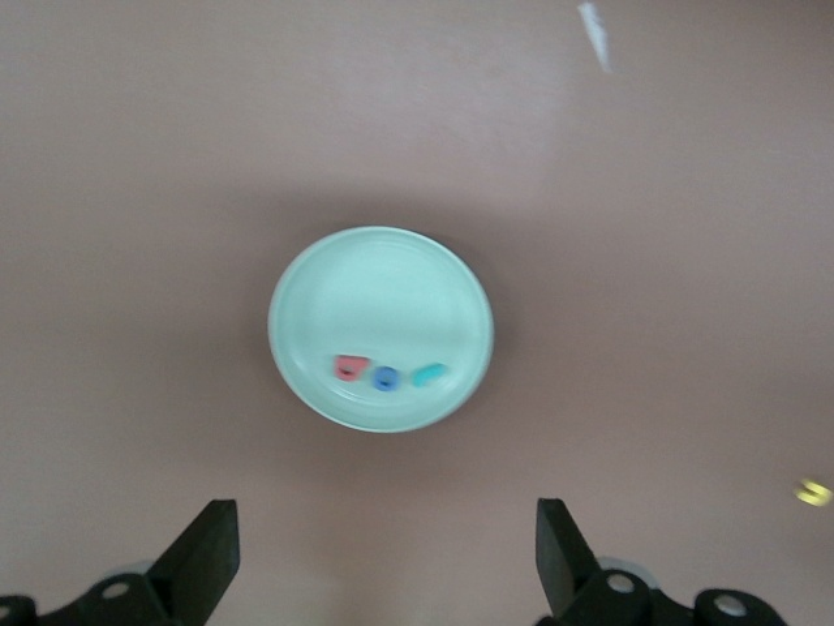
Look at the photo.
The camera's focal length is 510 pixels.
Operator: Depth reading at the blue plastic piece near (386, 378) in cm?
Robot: Around 49.1 centimeters.
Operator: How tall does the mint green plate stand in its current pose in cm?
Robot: It stands 2.0 centimeters high.
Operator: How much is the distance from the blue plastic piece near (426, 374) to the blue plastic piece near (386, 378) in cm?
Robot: The distance is about 4.0 centimeters.
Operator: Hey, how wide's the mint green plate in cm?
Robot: Just about 19.8 centimeters.
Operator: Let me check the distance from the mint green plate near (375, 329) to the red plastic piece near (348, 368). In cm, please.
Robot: It's about 4.9 centimeters.
